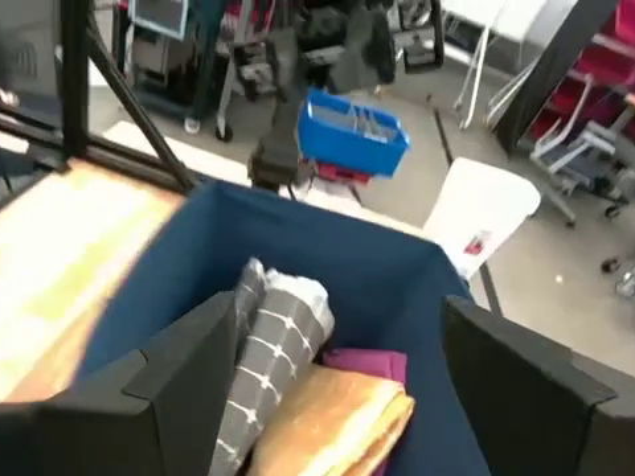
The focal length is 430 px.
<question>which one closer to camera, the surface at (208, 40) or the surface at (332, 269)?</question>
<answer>The surface at (332, 269)</answer>
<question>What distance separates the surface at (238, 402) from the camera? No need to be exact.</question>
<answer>Around 36 centimeters</answer>
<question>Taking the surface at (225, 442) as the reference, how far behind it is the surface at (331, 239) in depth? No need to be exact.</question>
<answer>Around 12 centimeters</answer>
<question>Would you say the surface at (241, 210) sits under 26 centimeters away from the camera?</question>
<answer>No</answer>
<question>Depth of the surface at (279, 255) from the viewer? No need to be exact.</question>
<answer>Around 47 centimeters</answer>
